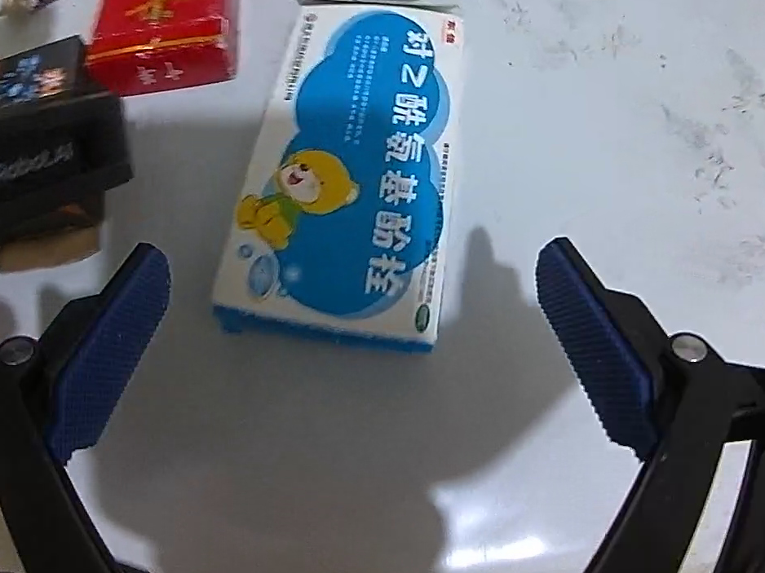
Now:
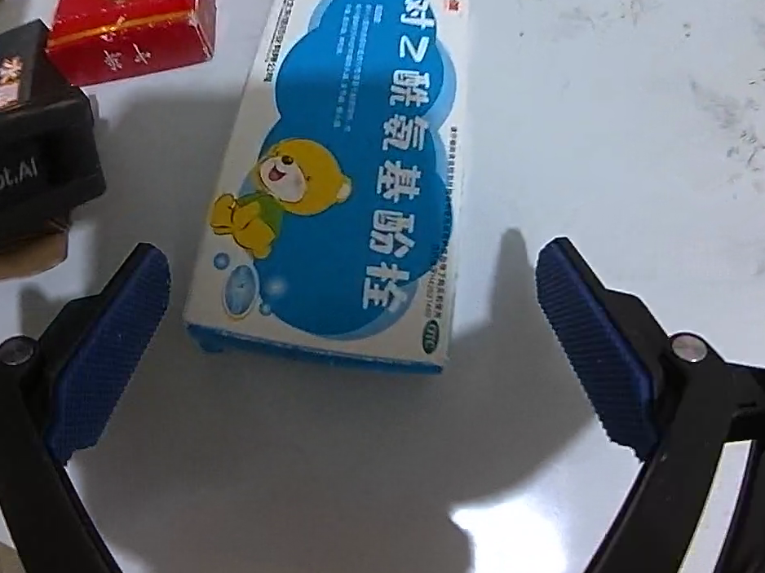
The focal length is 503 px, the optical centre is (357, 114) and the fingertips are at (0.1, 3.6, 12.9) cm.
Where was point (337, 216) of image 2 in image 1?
[346, 216]
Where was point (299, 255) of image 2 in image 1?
[313, 247]
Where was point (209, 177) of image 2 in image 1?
[235, 180]
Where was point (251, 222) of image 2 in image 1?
[272, 219]
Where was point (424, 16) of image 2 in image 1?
[424, 47]
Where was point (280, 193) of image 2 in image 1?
[298, 195]
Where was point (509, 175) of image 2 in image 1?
[496, 184]
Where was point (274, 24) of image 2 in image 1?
[293, 50]
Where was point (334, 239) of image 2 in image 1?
[343, 234]
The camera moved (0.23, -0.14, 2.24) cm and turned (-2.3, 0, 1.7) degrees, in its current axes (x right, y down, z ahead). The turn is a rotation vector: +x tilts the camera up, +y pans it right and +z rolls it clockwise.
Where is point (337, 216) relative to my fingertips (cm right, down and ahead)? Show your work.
Same point in image 1: (346, 216)
Lens distortion: small
Corrected for the turn = (346, 216) rotated by (2.3, 0, -1.7) degrees = (349, 195)
Shift in y = 195 - 216 = -21 px
Pixels from centre = 195 - 114 = 81 px
Depth = (focal length * move down - pixels from centre * move ahead) / shift = (503 * (-0.14) - 81 * 2.24) / (-21) = (-70.42 - 181.44) / (-21) = -251.86 / (-21) = 12.0 cm
Right of the camera = (x - centre x) * depth / focal length = (337 - 357) * 12.0 / 503 = -0.5 cm
Down from the camera = (y - centre y) * depth / focal length = (216 - 114) * 12.0 / 503 = 2.4 cm
Offset = (right, down, depth) - fingertips = (-0.5, 2.4, 12.0) - (0.1, 3.6, 12.9) = (-0.6, -1.2, -0.9) cm
Between the fingers? maybe
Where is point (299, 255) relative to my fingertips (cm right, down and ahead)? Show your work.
Same point in image 1: (313, 247)
Lens distortion: small
Corrected for the turn = (313, 247) rotated by (2.3, 0, -1.7) degrees = (317, 227)
Shift in y = 227 - 255 = -28 px
Pixels from centre = 227 - 114 = 113 px
Depth = (focal length * move down - pixels from centre * move ahead) / shift = (503 * (-0.14) - 113 * 2.24) / (-28) = (-70.42 - 253.12) / (-28) = -323.54 / (-28) = 11.6 cm
Right of the camera = (x - centre x) * depth / focal length = (299 - 357) * 11.6 / 503 = -1.3 cm
Down from the camera = (y - centre y) * depth / focal length = (255 - 114) * 11.6 / 503 = 3.3 cm
Offset = (right, down, depth) - fingertips = (-1.3, 3.3, 11.6) - (0.1, 3.6, 12.9) = (-1.4, -0.3, -1.3) cm
Between the fingers? yes
